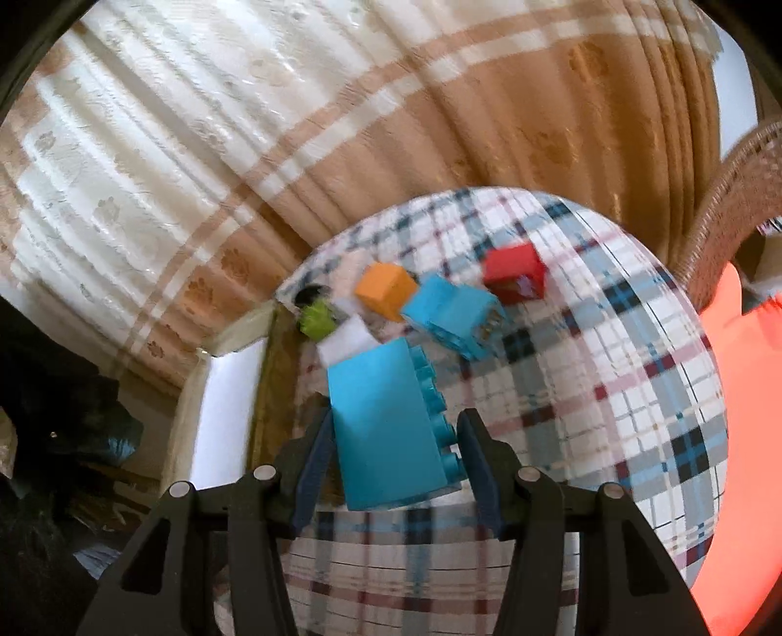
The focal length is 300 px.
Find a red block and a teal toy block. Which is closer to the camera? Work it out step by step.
Red block: at (514, 272), depth ≈ 19.1 cm
Teal toy block: at (395, 436), depth ≈ 10.1 cm
Compare the depths: 10.1 < 19.1
Closer: teal toy block
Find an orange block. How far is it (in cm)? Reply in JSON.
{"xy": [384, 288], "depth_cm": 25.2}
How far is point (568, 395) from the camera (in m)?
0.153
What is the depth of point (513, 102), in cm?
34.8
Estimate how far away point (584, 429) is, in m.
0.135
